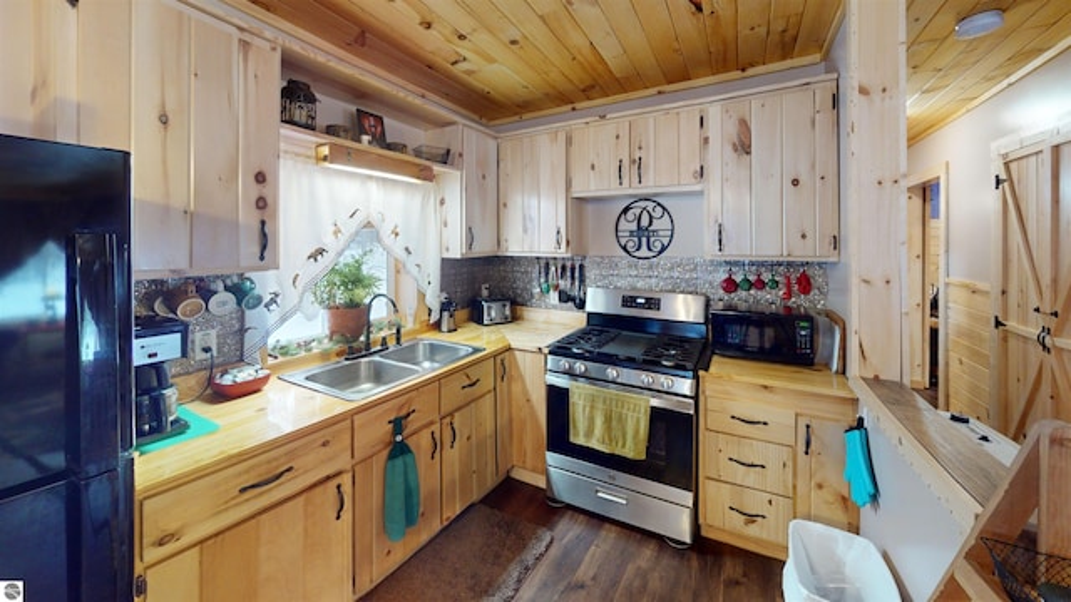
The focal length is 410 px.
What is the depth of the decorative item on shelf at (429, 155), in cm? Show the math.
Opposite edges: (411, 151), (450, 157)
Real span: about 24.1 cm
Apparent span = sqrt((450 - 411)^2 + (157 - 151)^2) = 39 px
Depth = focal length * real span / apparent span = 410 * 24.1 / 39 = 253.4 cm
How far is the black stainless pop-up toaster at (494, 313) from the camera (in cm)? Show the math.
Opposite edges: (470, 311), (513, 311)
Real span: about 32.4 cm
Apparent span = 513 - 470 = 43 px
Depth = focal length * real span / apparent span = 410 * 32.4 / 43 = 308.9 cm
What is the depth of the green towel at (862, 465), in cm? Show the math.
Opposite edges: (851, 427), (865, 507)
Real span: about 30.8 cm
Apparent span = sqrt((865 - 851)^2 + (507 - 427)^2) = 81 px
Depth = focal length * real span / apparent span = 410 * 30.8 / 81 = 155.9 cm
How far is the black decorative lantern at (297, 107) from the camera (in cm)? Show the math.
Opposite edges: (298, 80), (298, 127)
Real span: about 20.6 cm
Apparent span = 127 - 80 = 47 px
Depth = focal length * real span / apparent span = 410 * 20.6 / 47 = 179.7 cm
